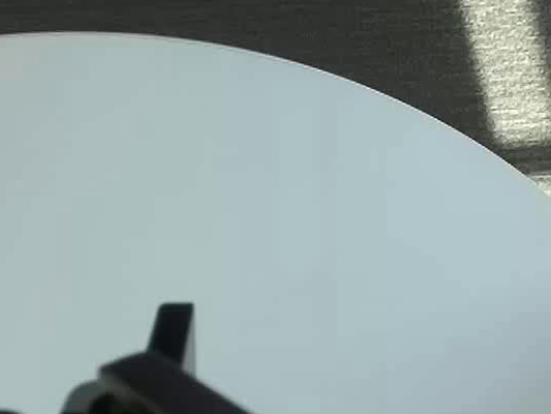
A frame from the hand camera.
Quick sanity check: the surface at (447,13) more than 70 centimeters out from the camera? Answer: yes
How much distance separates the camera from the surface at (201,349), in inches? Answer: 20.2
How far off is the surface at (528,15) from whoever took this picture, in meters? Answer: 1.293
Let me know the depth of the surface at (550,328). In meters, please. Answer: 0.543
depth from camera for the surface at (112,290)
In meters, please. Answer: 0.494
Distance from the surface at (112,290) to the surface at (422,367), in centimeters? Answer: 22.5
